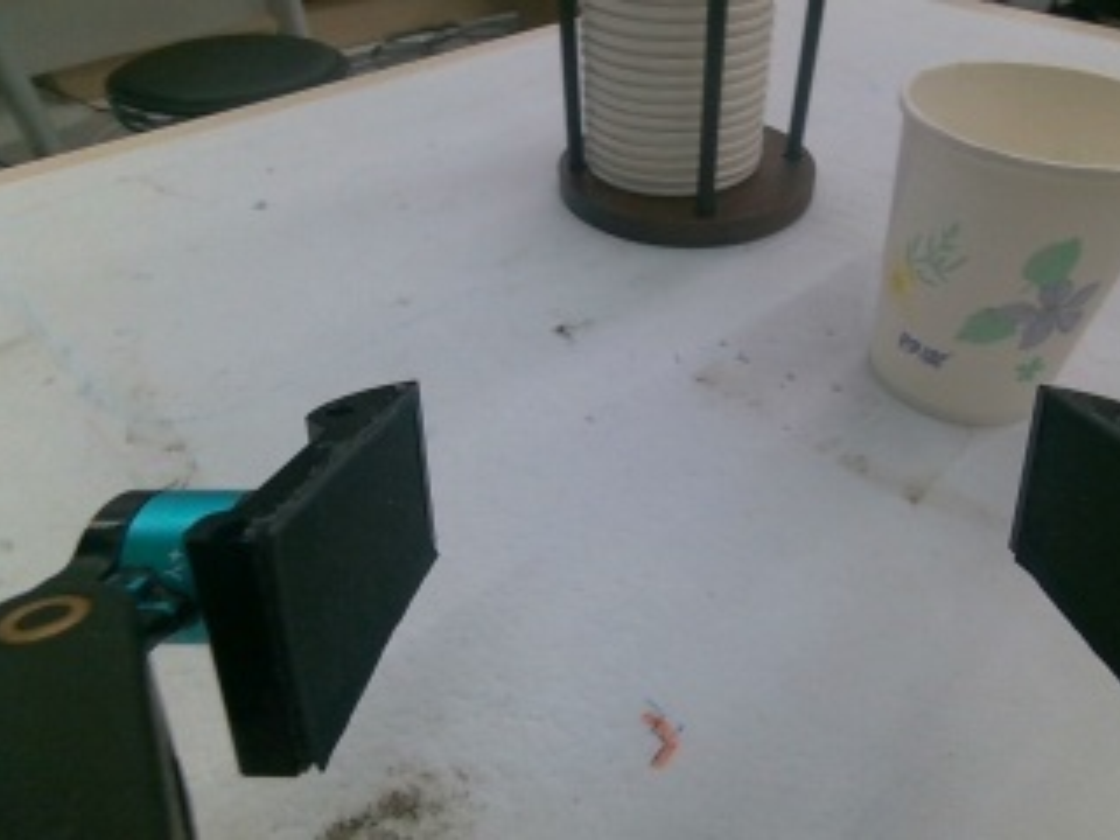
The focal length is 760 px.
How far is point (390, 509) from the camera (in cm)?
9.0
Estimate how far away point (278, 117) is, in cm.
37.7
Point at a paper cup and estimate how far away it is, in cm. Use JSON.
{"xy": [1034, 239], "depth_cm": 17.3}
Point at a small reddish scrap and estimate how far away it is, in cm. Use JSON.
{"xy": [666, 740], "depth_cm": 14.8}
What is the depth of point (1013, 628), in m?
0.169
